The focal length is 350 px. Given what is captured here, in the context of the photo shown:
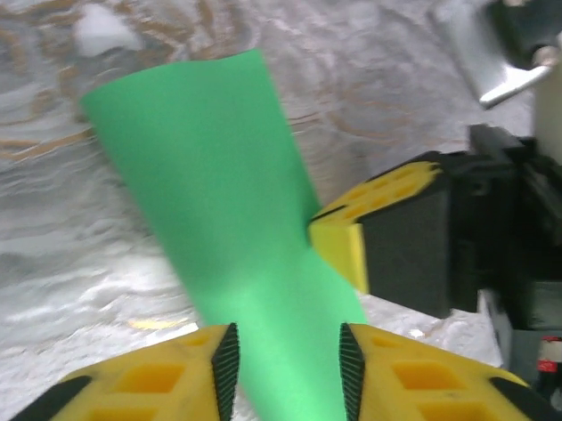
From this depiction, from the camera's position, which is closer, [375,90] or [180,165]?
[180,165]

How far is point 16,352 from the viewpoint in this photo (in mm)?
119

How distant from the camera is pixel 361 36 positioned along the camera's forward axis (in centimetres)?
19.0

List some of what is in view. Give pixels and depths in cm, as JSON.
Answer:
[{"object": "green paper", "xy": [218, 175], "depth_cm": 14.2}]

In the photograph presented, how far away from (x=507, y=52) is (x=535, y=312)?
8.2 cm

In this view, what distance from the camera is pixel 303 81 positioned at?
0.566ft

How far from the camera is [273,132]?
6.40 inches

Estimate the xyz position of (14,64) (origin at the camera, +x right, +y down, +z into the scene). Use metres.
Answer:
(-0.087, -0.048, 0.114)

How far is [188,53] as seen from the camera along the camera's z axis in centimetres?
14.3

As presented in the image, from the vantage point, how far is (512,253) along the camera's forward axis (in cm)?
11.8

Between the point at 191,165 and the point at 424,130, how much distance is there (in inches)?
6.23

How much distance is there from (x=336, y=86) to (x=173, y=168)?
0.10 metres

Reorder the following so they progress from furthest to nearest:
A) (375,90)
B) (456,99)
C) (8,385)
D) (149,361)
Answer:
(456,99) > (375,90) > (8,385) > (149,361)

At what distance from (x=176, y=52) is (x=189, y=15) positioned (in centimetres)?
1.7

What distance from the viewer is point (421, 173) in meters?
0.15

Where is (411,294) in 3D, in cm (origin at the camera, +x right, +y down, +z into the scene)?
(5.5, 3.5, 14.5)

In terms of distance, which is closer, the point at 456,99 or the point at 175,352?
the point at 175,352

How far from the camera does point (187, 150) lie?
5.20 inches
